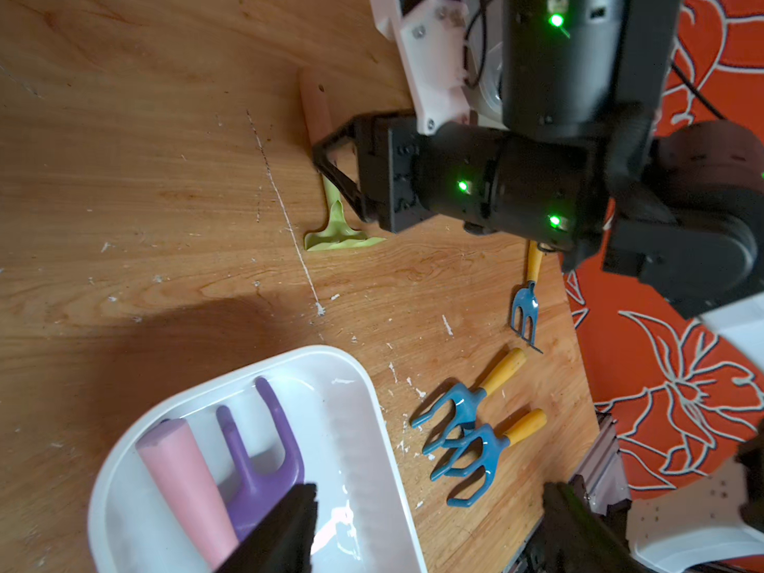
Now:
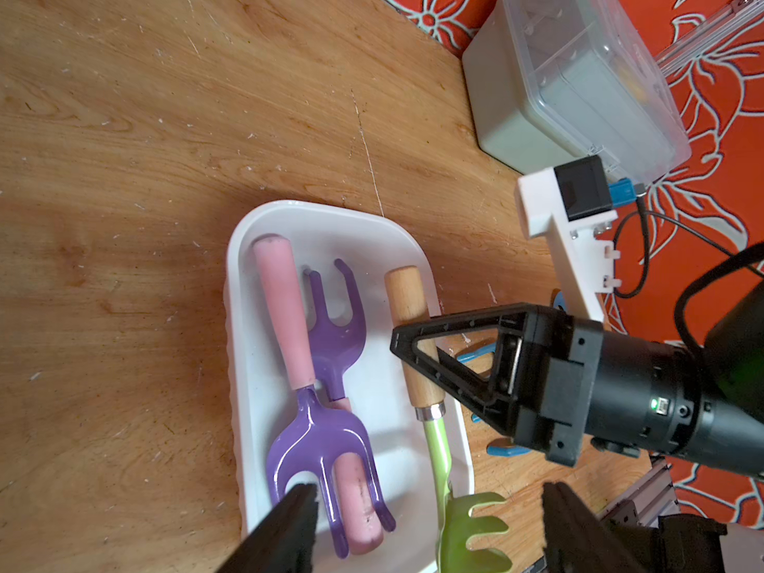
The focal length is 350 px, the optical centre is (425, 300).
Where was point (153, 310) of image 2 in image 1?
[14, 563]
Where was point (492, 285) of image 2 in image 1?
[446, 315]
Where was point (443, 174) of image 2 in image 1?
hidden
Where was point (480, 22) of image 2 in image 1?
out of view
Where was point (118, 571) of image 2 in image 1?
out of view
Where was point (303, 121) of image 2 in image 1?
[181, 191]
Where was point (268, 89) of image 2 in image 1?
[119, 159]
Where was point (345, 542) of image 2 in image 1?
out of view
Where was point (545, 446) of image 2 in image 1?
moved
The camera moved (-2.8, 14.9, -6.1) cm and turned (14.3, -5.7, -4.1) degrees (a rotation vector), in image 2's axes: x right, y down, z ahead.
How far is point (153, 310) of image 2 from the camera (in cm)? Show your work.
Same point in image 1: (14, 563)
Lens distortion: small, but non-square pixels can throw off triangulation
Estimated depth ≈ 22.6 cm
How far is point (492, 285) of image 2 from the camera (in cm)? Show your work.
Same point in image 1: (446, 315)
Lens distortion: small
Without the rotation = (446, 315) rotated by (-14.3, 5.7, 4.1) degrees = (479, 409)
Disparity in y = 409 − 285 = 124 px
Pixels from centre = 409 − 300 = 109 px
Depth = (focal length × move down − pixels from centre × move ahead) ÷ disparity = (350 × 14.9 − 109 × (-6.1)) ÷ 124 = (5215 − (-664.9)) ÷ 124 = 5879.9 ÷ 124 = 47.4 cm
